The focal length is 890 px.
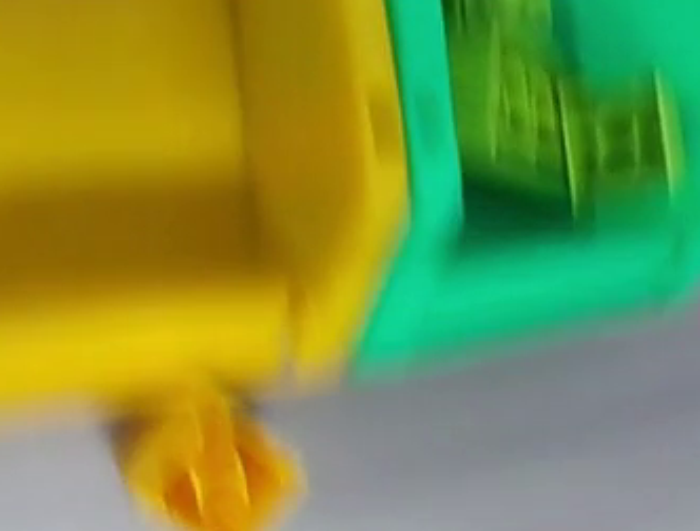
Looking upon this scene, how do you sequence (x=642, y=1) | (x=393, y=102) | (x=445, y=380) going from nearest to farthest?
(x=393, y=102)
(x=642, y=1)
(x=445, y=380)

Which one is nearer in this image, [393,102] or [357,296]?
[393,102]

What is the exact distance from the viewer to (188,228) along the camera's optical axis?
9.34 inches

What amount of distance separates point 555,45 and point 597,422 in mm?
133

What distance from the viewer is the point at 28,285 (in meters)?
0.219

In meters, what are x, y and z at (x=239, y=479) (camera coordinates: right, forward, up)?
(-0.027, 0.207, -0.051)

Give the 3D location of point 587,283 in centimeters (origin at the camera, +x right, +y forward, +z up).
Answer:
(6.6, 24.0, -0.5)

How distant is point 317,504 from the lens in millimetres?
261

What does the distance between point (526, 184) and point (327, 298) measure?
8.4cm

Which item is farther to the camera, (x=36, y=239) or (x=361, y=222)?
(x=36, y=239)

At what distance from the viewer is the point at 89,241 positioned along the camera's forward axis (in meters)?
0.226

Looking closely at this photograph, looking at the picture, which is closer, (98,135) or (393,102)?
(393,102)

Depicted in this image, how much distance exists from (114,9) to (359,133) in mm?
92

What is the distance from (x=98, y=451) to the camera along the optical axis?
23.5cm

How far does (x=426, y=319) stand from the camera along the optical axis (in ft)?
0.724

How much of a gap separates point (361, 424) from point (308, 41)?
123 millimetres

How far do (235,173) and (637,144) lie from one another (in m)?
0.113

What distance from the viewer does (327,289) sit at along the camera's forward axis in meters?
0.197

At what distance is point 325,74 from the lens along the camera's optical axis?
188 millimetres

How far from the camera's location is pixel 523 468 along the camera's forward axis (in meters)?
0.292

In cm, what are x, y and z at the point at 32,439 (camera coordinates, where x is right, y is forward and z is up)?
(-8.7, 22.7, -4.7)

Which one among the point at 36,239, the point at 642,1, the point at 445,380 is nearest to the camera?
the point at 36,239

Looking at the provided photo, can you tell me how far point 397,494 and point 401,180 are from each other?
0.130 meters
